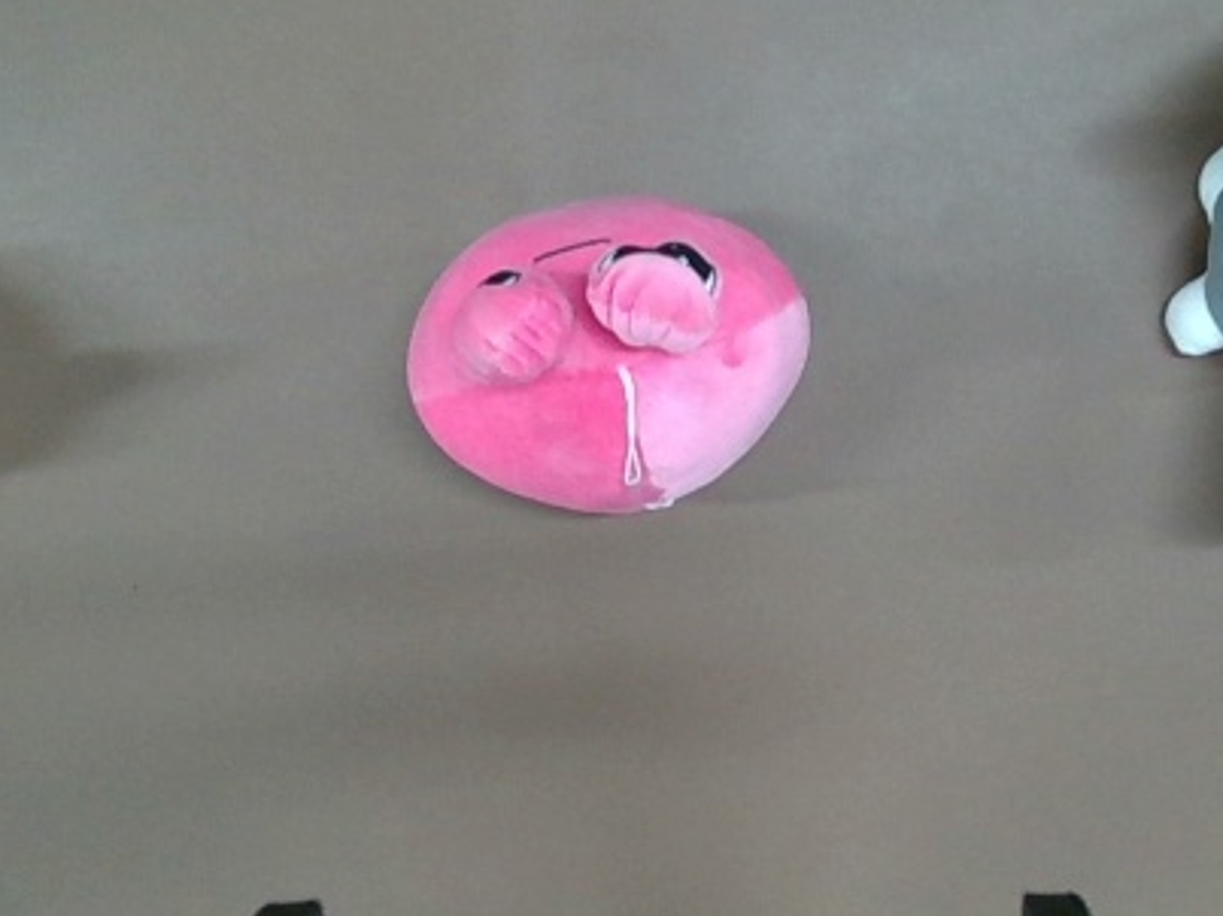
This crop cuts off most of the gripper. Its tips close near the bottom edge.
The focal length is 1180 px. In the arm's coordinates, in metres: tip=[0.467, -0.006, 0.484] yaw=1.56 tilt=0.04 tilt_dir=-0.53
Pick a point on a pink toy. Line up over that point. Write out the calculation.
Pink toy: pixel (608, 347)
Going straight down, the gripper lands at: (743, 461)
Gap right in the picture ≈ -0.052 m
Gap up in the picture ≈ 0.068 m
Picture right, in the arm's axes = (cos(yaw), sin(yaw)) = (cos(1.56), sin(1.56)) = (0.011, 1.000)
Picture up, in the arm's axes = (-sin(yaw), cos(yaw)) = (-1.000, 0.011)
Move = gap right × picture right + gap up × picture up = -0.052 × (0.011, 1.000) + 0.068 × (-1.000, 0.011) = (-0.069, -0.051) m
Target = tip + move = (0.467, -0.006) + (-0.069, -0.051) = (0.398, -0.057) m
Distance to move = √((-0.069)² + (-0.051)²) = 0.086 m
Lined up to begin with (within 0.02 m)? 0.086 ≥ 0.02, so no
